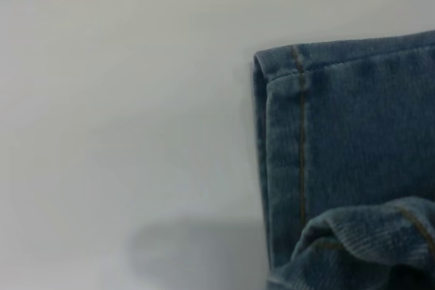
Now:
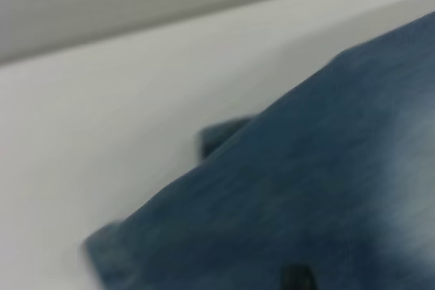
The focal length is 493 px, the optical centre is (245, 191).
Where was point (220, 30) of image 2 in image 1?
out of view
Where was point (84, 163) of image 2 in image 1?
[129, 88]
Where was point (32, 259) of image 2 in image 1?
[70, 183]
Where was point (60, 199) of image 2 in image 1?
[101, 124]
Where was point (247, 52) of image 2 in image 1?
out of view
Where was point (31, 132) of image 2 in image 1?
[74, 50]
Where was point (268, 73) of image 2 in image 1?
[329, 9]
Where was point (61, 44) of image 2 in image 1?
out of view
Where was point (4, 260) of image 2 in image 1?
[40, 181]
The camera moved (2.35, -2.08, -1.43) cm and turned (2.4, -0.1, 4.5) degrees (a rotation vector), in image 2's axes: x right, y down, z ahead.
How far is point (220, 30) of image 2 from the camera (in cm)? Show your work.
In image 1: out of view, so can't triangulate
Estimated depth ≈ 28.0 cm
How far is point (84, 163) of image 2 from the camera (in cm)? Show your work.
In image 1: (129, 88)
Lens distortion: small
Corrected for the turn = (129, 88) rotated by (-2.4, 0.1, -4.5) degrees = (124, 119)
Disparity in y = 119 − 163 = -44 px
Pixels from centre = 119 − 191 = -72 px
Depth = (focal length × move down − pixels from centre × move ahead) / disparity = (493 × (-2.08) − (-72) × (-1.43)) / (-44) = (-1025.44 − 102.96) / (-44) = -1128.4 / (-44) = 25.6 cm
